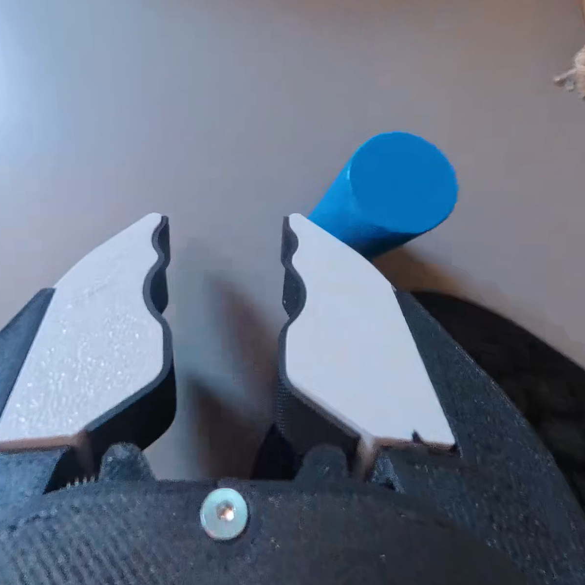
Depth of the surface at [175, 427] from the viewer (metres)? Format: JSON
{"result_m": 0.146}

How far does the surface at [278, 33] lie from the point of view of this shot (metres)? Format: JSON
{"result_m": 0.174}

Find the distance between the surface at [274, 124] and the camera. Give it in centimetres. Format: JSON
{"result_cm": 16.8}

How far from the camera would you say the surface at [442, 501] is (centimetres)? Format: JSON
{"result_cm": 6.3}

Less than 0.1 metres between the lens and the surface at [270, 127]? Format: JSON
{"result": false}

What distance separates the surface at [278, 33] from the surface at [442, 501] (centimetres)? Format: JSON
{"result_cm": 18.9}

